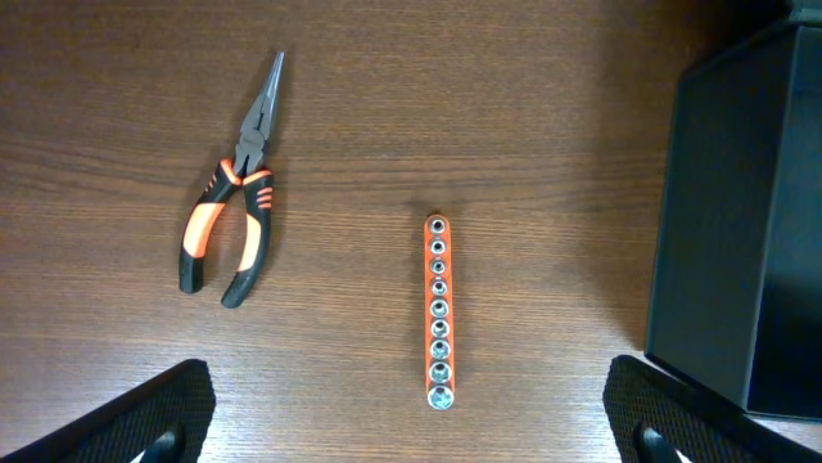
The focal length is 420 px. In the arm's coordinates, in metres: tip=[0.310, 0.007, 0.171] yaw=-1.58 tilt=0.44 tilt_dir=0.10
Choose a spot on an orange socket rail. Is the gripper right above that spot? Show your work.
Orange socket rail: pixel (441, 371)
Spot straight below the gripper: (424, 279)
Error right in the picture ≈ 0.012 m
Error up in the picture ≈ -0.058 m
Picture right, in the arm's axes = (cos(yaw), sin(yaw)) = (cos(-1.58), sin(-1.58)) = (-0.009, -1.000)
Picture up, in the arm's axes = (-sin(yaw), cos(yaw)) = (1.000, -0.009)
Move = error right × picture right + error up × picture up = 0.012 × (-0.009, -1.000) + (-0.058) × (1.000, -0.009) = (-0.058, -0.011) m
New position = tip + move = (0.310, 0.007) + (-0.058, -0.011) = (0.252, -0.004) m
Distance to move = √((-0.058)² + (-0.011)²) = 0.059 m
Lined up (within 0.02 m)? 0.059 ≥ 0.02, so no
